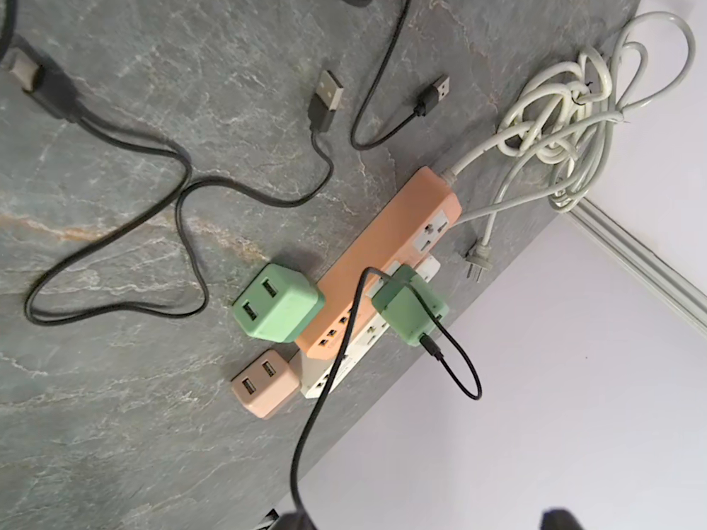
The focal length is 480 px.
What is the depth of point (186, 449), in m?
0.39
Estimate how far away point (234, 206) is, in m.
0.24
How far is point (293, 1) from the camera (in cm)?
19.3
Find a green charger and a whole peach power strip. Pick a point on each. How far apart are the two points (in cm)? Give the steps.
Green charger: pixel (397, 304), depth ≈ 36.2 cm
Whole peach power strip: pixel (402, 233), depth ≈ 35.1 cm
Offset across the image ≈ 5.0 cm
Depth offset = 36.2 − 35.1 = 1.1 cm
Total distance = √(offset across the image² + depth offset²) = √(5.0² + 1.1²) = 5.1 cm
